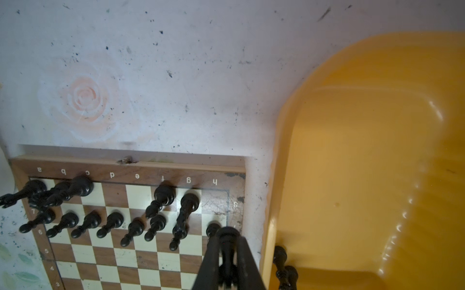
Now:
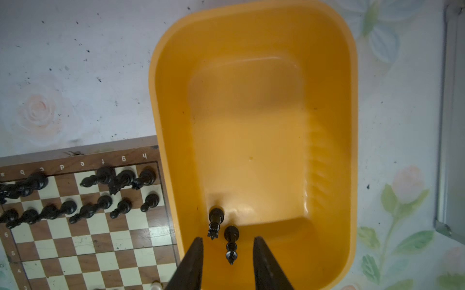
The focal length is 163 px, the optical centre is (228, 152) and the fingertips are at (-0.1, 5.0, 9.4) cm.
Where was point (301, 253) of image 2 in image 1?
out of view
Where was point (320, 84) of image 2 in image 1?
out of view
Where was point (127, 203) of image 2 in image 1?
[185, 229]
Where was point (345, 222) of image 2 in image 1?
out of view
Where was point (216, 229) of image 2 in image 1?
[285, 272]
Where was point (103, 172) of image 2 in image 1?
[164, 194]
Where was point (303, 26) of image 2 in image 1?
out of view
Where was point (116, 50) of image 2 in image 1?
[200, 38]
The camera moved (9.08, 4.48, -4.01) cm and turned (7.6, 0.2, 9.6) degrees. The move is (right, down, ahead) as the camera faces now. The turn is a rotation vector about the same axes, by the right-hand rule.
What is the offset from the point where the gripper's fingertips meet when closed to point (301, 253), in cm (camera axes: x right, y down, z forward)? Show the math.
Match in image 1: out of view, so can't triangulate
Estimated depth ~ 19.3 cm
Right of the camera ~ 8.8 cm
Down from the camera ~ 11.1 cm
From the fingertips = (right, down, depth) - fingertips = (8.8, 11.1, 19.3) - (-0.1, 5.0, 9.4) = (8.9, 6.1, 9.9) cm
If I closed now, would that point be between the fingertips? no
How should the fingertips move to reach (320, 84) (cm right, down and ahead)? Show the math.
Match in image 1: out of view, so can't triangulate
Estimated depth ~ 16.2 cm
Right of the camera ~ 9.2 cm
Down from the camera ~ -6.4 cm
From the fingertips = (right, down, depth) - fingertips = (9.2, -6.4, 16.2) - (-0.1, 5.0, 9.4) = (9.3, -11.4, 6.8) cm
If I closed now, would that point be between the fingertips? no
